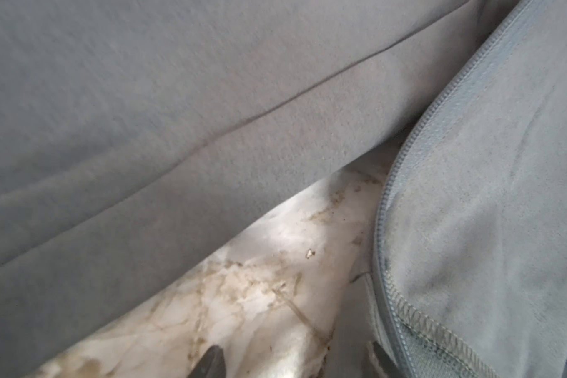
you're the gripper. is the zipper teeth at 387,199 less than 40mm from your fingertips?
no

